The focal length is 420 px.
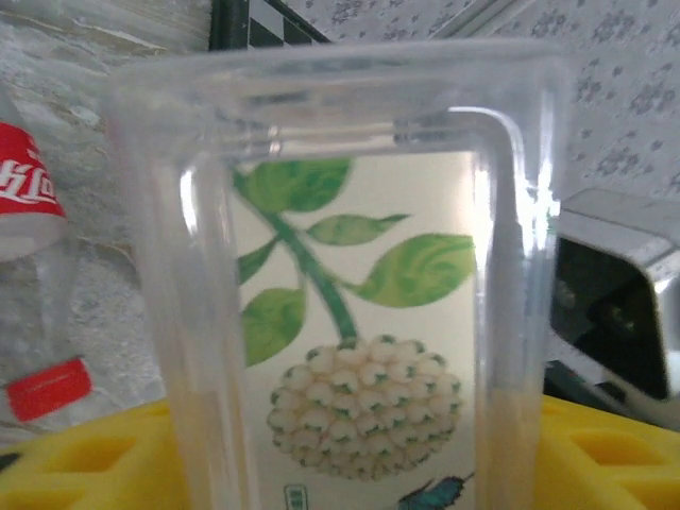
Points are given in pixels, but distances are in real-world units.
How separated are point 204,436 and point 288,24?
1.519ft

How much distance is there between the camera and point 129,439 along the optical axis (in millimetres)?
69

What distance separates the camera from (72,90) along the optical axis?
28.1cm

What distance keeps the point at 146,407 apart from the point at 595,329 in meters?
0.116

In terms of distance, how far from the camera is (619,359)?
115 millimetres

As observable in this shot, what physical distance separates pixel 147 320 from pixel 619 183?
0.606m

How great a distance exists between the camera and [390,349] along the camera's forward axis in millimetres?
62

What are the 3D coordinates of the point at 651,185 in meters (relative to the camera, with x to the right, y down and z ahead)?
(0.406, -0.093, 0.546)

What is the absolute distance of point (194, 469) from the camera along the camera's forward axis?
64 mm

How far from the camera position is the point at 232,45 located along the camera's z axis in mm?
358

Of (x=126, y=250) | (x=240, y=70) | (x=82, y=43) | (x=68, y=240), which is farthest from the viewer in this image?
(x=82, y=43)

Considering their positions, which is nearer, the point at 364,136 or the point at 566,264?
the point at 364,136

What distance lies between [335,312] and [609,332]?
0.090 m

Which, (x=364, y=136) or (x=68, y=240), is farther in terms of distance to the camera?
(x=68, y=240)

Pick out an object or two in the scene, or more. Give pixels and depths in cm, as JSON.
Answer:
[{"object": "red-labelled cola bottle", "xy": [27, 191], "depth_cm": 18.3}, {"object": "leaf-and-white-flower label", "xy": [356, 319], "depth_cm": 6.1}]

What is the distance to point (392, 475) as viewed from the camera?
0.215 ft

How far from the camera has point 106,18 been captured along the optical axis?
0.323m

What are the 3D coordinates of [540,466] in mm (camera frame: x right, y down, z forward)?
(31, 34, 66)
